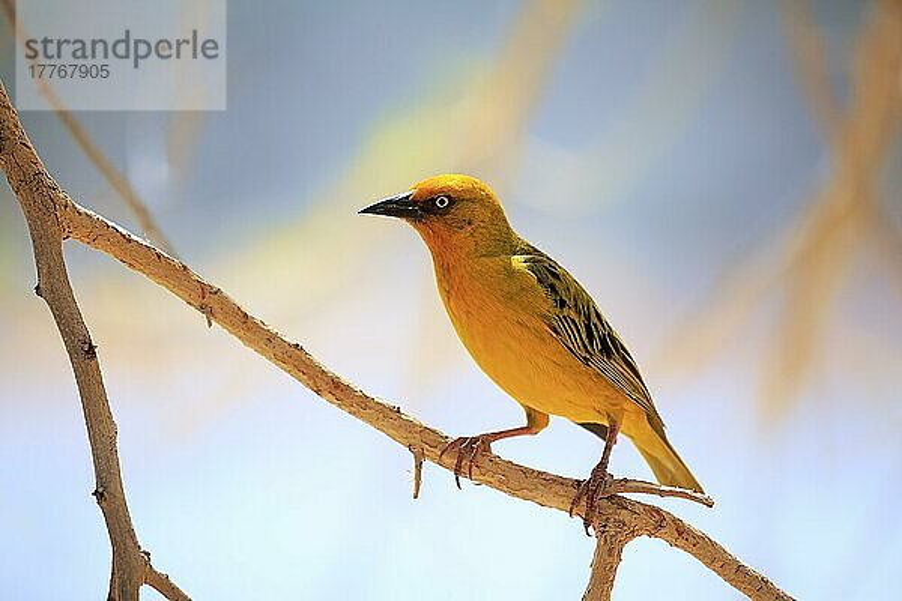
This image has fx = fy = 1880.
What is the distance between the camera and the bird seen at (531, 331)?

0.645 m

